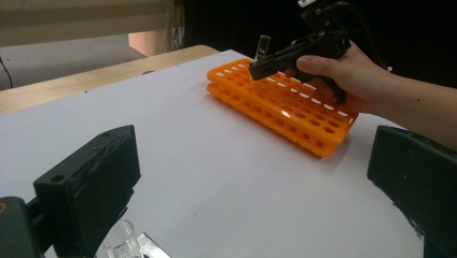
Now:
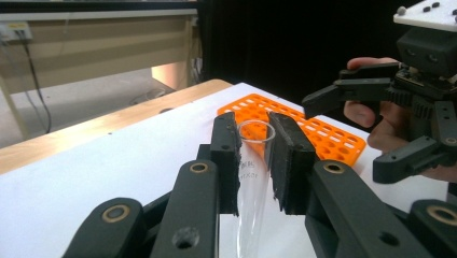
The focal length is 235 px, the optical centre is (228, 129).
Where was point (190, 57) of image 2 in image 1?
[171, 26]
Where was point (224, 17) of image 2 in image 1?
out of view
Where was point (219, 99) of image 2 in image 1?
[206, 64]
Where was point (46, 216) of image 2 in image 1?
[11, 176]
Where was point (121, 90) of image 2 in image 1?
[94, 58]
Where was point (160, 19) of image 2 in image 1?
out of view
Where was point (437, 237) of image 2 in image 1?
on the gripper
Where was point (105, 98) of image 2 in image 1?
[76, 65]
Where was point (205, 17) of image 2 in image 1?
out of view
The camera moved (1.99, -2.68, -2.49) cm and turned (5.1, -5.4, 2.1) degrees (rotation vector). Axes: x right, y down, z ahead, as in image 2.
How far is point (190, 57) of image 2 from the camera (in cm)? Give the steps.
In image 1: (171, 26)
Lens distortion: small
With the camera's turn undone = (171, 26) rotated by (-5.1, 5.4, -2.1) degrees = (192, 53)
Shift in y = 53 - 57 = -4 px, too small to triangulate
Estimated depth ≈ 184.3 cm
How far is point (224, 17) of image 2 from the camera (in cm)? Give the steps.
In image 1: out of view, so can't triangulate
Estimated depth ≈ 138.5 cm
